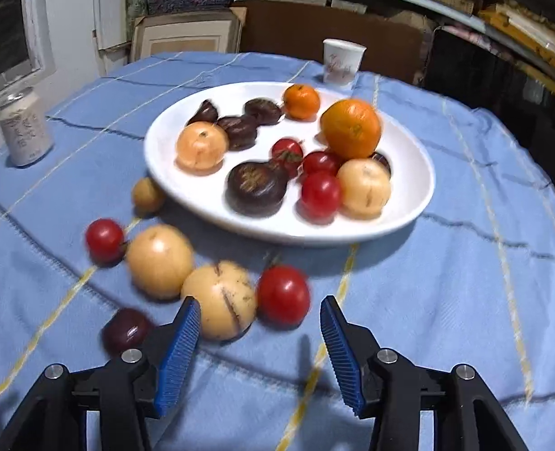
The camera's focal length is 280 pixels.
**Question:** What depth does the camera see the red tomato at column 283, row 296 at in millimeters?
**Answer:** 136

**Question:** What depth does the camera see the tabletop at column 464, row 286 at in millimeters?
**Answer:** 174

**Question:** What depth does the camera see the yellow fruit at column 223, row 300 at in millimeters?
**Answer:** 124

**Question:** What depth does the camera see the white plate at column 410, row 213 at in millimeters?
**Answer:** 170

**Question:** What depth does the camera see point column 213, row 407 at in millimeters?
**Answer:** 112

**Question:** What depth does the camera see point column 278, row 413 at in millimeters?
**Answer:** 114

